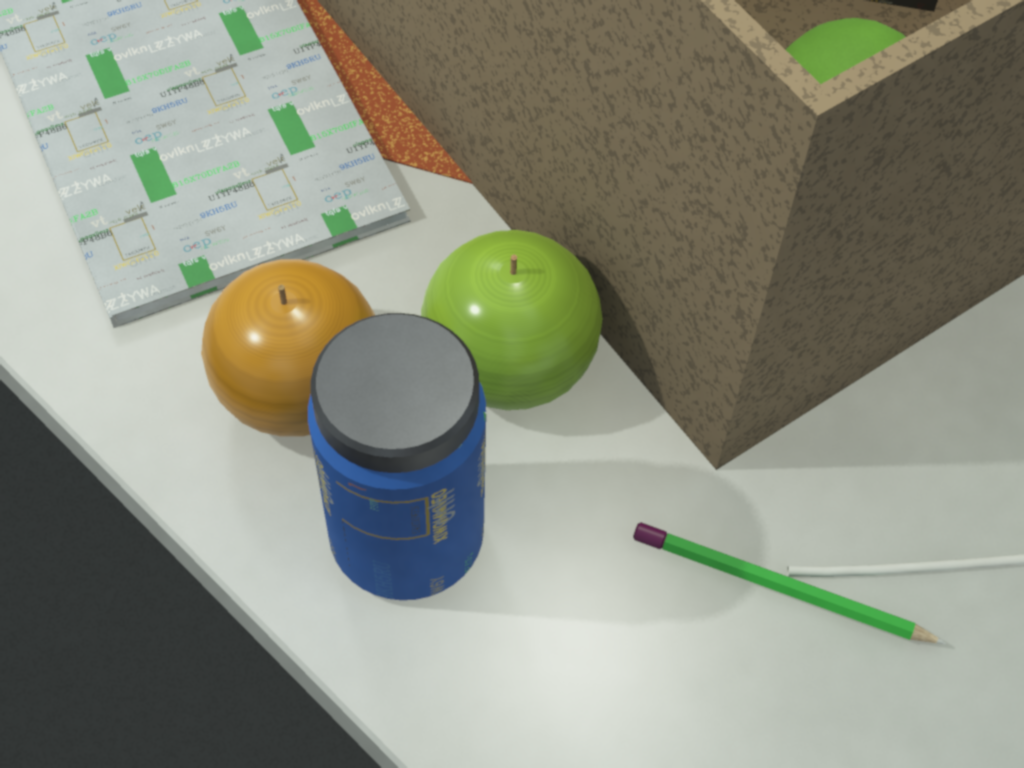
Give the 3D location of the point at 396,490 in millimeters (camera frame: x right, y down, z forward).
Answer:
(-39, 36, 530)

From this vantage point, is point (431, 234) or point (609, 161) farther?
point (431, 234)

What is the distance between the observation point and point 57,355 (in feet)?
2.198

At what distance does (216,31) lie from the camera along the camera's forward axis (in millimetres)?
754

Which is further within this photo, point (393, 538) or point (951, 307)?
point (951, 307)

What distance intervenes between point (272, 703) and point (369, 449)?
2.742 feet

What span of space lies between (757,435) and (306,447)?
0.185 meters

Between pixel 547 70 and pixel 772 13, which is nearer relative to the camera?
pixel 547 70

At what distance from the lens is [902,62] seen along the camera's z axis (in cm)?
47.2

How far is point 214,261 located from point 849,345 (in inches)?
10.69

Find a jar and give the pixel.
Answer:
(400,454)

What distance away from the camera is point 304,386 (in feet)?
1.984

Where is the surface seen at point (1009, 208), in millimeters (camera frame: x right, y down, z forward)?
(196, -69, 625)

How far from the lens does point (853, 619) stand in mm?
612

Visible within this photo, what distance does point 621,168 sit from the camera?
586mm

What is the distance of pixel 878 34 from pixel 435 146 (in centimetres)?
20.4

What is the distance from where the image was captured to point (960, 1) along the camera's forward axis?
2.575 feet

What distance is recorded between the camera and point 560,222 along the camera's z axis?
65.8 centimetres
